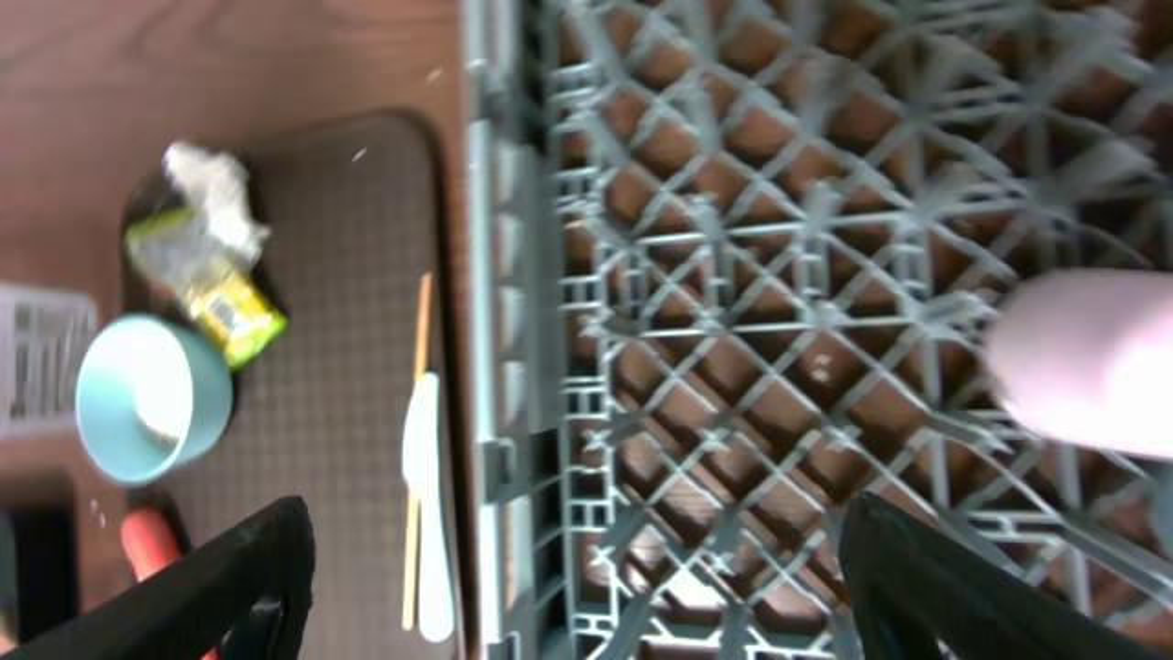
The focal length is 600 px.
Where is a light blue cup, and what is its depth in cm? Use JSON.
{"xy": [153, 363], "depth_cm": 46.5}
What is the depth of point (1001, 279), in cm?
29.3
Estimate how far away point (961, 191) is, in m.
0.30
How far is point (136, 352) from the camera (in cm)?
45.9
